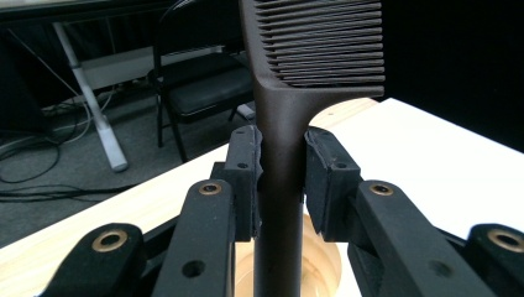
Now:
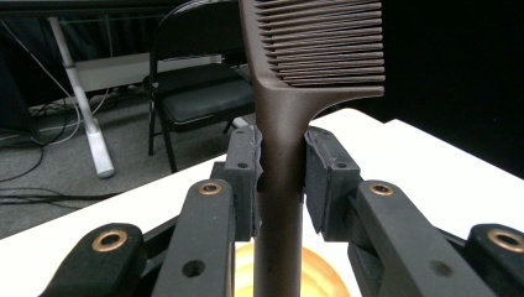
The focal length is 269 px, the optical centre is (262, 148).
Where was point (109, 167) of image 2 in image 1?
[122, 161]
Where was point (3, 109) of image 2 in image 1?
[18, 112]
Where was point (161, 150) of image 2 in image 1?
[170, 141]
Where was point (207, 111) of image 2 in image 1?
[211, 101]
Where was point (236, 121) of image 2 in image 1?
[240, 109]
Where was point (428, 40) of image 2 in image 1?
[426, 14]
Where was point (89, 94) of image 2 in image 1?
[96, 92]
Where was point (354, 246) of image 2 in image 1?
on the gripper
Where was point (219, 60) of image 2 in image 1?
[219, 48]
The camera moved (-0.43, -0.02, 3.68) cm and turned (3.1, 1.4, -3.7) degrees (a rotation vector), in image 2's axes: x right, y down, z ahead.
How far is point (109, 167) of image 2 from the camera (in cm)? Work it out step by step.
Match in image 1: (122, 161)
Lens distortion: small
Without the rotation = (122, 161) rotated by (-3.1, -1.4, 3.7) degrees = (112, 166)
Disparity in x = 112 - 109 = 3 px, too small to triangulate
Depth: about 121.9 cm
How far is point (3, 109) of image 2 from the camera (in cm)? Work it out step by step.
Match in image 1: (18, 112)
Lens distortion: small
Without the rotation = (18, 112) rotated by (-3.1, -1.4, 3.7) degrees = (10, 110)
Disparity in x = 10 - 3 = 7 px, too small to triangulate
Depth: about 117.1 cm
